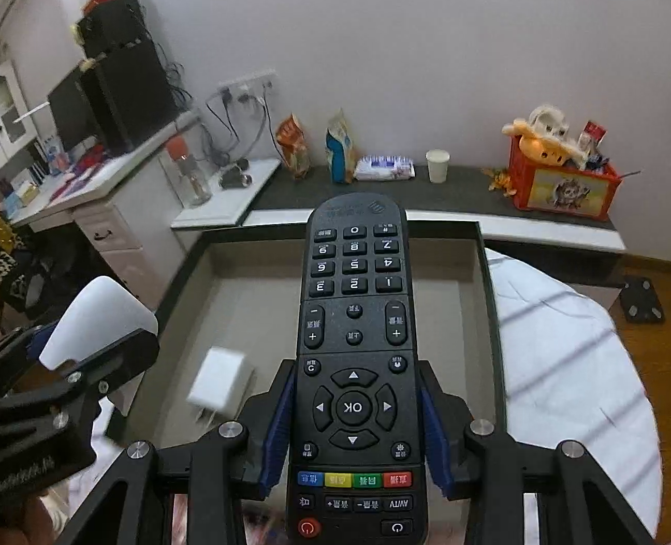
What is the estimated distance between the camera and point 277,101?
996mm

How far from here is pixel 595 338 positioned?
8.13 inches

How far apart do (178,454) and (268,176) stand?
3.653 ft

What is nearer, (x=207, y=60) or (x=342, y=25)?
(x=342, y=25)

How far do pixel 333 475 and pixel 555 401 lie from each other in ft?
0.65

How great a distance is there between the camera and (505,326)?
0.24m

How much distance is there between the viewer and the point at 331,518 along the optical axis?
0.248ft

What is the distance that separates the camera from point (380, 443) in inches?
3.39

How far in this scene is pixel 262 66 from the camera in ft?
2.96

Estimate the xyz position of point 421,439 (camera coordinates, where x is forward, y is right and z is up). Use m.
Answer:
(0.086, 0.026, -0.051)

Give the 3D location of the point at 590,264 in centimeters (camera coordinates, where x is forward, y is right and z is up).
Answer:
(71.2, 73.8, 3.6)

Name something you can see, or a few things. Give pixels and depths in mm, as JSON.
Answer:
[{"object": "black remote", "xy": [354, 349], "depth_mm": 105}, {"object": "round table", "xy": [577, 349], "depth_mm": 205}, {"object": "small white charger", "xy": [220, 383], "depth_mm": 227}]

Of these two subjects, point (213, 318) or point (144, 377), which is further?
point (213, 318)

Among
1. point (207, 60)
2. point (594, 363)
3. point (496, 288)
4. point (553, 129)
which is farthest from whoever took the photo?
point (207, 60)

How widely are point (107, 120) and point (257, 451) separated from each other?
116.1 centimetres

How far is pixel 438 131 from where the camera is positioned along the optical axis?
944 millimetres

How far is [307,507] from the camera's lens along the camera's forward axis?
0.258 ft

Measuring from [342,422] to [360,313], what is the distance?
39mm
